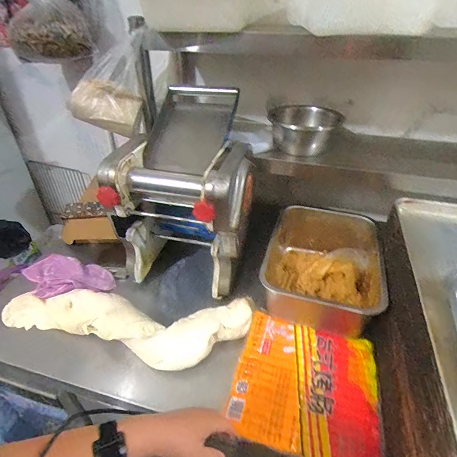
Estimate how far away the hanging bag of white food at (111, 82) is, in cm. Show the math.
Endpoints: (128, 34), (127, 137)
Physical size ≈ 25.1 cm
Size in the image = √((128 - 127)² + (137 - 34)²) = 103 px
Focal length ≈ 310 px
Distance = focal length · physical size / size in the image = 310 · 25.1 / 103 = 75.5 cm
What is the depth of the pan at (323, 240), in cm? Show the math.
Endpoints: (325, 209), (325, 332)
Physical size ≈ 31.5 cm
Size in the image = 332 - 209 = 123 px
Distance = focal length · physical size / size in the image = 310 · 31.5 / 123 = 79.4 cm
